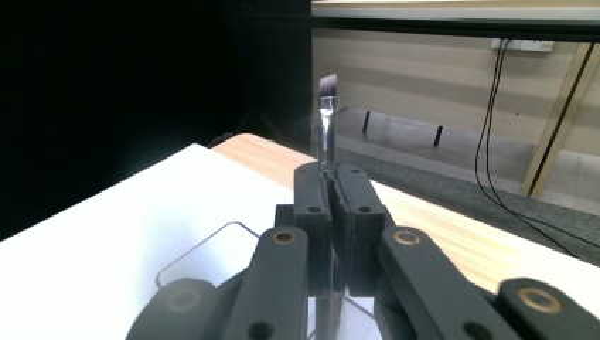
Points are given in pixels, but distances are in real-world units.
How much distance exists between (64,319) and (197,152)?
0.278 meters

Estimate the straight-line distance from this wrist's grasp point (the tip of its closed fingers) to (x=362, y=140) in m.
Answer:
1.783

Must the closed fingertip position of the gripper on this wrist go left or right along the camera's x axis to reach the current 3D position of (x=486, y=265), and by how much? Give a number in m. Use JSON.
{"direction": "right", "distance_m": 0.173}

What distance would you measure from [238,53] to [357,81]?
0.608 metres

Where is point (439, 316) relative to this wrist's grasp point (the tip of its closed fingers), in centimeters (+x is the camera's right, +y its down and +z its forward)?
(1.3, 1.7, -6.5)

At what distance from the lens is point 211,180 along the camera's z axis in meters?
0.426

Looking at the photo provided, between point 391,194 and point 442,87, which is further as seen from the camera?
point 442,87

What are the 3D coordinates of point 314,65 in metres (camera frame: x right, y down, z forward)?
(0.081, -0.539, 1.605)

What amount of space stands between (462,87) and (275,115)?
2.493ft

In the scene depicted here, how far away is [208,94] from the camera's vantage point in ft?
3.715

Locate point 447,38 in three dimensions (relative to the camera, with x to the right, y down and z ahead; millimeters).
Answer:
(562, -493, 1157)

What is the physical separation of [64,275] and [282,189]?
9.76 inches

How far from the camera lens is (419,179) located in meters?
1.490

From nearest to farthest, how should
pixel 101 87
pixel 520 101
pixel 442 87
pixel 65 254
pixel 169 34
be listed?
1. pixel 65 254
2. pixel 101 87
3. pixel 169 34
4. pixel 520 101
5. pixel 442 87

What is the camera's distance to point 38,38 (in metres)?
0.678

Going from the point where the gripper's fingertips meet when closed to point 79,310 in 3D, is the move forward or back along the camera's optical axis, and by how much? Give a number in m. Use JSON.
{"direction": "forward", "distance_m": 0.165}

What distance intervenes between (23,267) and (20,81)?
0.551 metres

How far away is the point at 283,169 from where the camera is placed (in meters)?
0.468

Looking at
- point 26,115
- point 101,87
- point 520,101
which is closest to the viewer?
point 26,115

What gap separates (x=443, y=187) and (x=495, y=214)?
240 millimetres

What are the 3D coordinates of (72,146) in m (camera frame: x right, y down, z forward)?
(-0.582, -0.058, 0.784)

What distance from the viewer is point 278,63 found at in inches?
47.09

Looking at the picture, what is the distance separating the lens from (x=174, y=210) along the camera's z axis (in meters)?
0.380

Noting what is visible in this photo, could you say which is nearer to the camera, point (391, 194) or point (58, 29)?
point (391, 194)

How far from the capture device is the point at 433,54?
3.981ft

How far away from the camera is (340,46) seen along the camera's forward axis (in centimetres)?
145.2
